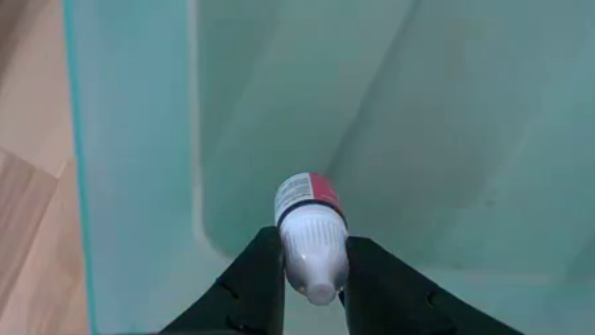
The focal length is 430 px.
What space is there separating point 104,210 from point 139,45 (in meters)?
0.060

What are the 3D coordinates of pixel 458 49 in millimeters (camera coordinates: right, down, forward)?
(51, -38, 139)

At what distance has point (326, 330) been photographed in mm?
162

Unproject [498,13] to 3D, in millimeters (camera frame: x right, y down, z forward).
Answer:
(63, -48, 137)

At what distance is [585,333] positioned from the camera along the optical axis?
162 millimetres

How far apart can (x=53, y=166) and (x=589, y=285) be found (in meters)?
0.198

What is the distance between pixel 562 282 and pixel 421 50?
9.9 cm

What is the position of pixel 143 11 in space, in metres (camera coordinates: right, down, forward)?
(-0.050, -0.050, 0.136)

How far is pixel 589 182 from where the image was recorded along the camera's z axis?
149 mm

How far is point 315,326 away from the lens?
0.162 metres

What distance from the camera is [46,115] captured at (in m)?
0.143

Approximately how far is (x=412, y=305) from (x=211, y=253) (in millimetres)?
100

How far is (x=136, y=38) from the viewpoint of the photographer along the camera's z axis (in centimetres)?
13.8

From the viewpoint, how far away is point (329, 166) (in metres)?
0.148

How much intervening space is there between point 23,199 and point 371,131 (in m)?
0.127

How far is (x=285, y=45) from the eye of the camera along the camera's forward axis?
0.455 ft

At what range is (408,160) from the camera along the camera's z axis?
0.483 ft

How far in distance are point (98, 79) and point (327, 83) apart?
77 mm
